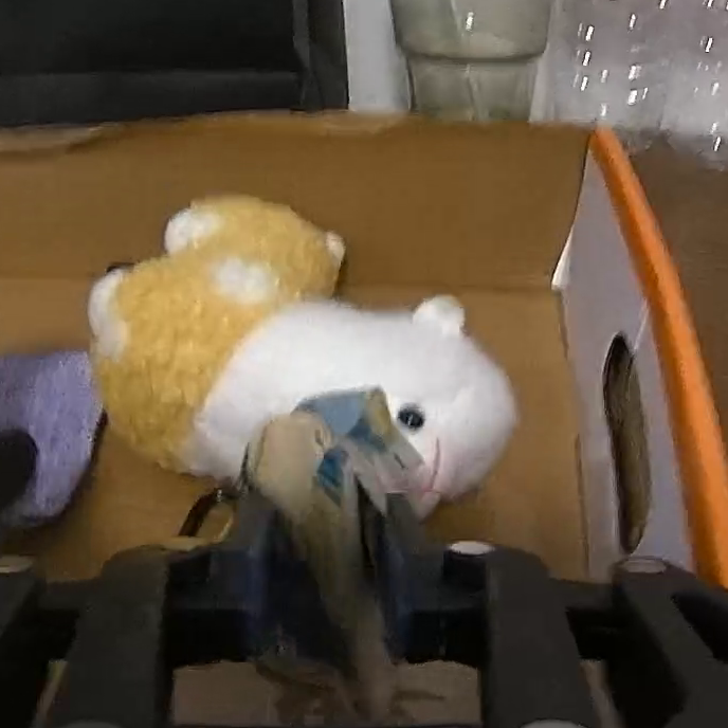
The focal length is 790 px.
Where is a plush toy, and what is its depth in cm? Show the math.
Pixel: (215, 338)
Opposite edges: (89, 306), (513, 400)
Size in the image = √((513 - 89)² + (400 - 306)²) = 434 px
True size ≈ 12.0 cm
Distance = focal length · true size / size in the image = 790 · 12.0 / 434 = 21.8 cm
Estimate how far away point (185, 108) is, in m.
0.36
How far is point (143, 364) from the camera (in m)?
0.21
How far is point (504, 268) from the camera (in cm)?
29.6
